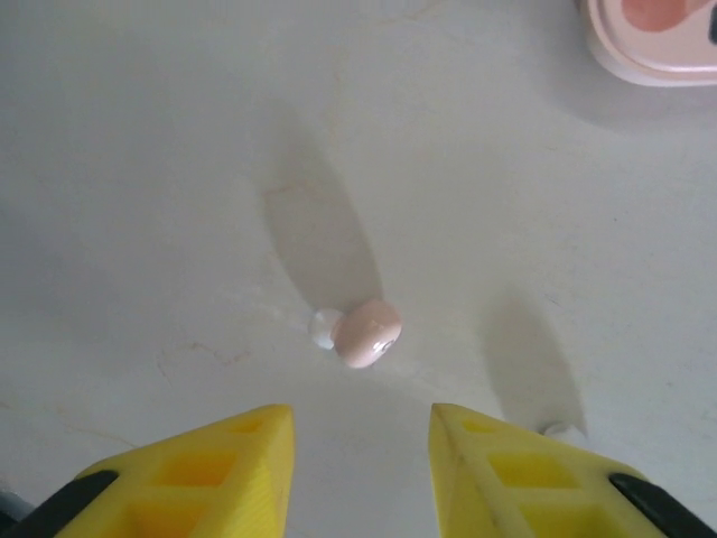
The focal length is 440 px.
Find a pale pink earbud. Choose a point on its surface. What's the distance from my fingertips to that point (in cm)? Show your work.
Where the fingertips would meet: at (362, 426), depth ≈ 9.4 cm
Pale pink earbud: at (362, 335), depth ≈ 13.1 cm
Ahead = object depth - fingertip depth = 13.1 - 9.4 = 3.7 cm
Right of the fingertips ≈ 0.0 cm
Down from the fingertips ≈ -1.4 cm
Total distance = √(ahead² + right² + down²) = √(3.7² + 0.0² + (-1.4)²) = 4.0 cm
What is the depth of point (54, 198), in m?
0.152
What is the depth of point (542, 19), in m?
0.109
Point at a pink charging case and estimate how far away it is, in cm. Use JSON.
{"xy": [653, 42], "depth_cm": 9.0}
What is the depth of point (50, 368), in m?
0.168
